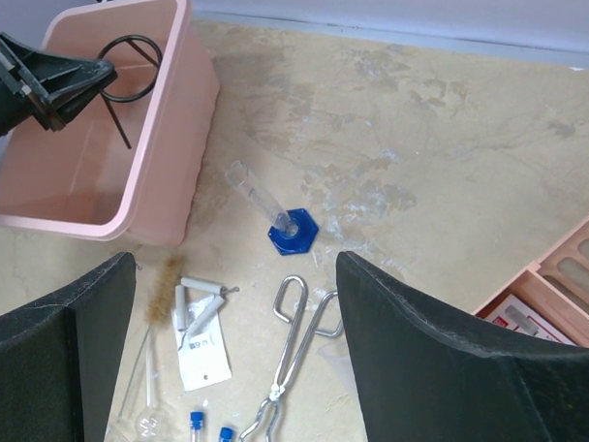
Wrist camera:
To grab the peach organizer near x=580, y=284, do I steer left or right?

Right.

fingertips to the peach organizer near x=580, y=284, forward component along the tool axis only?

9.5 centimetres.

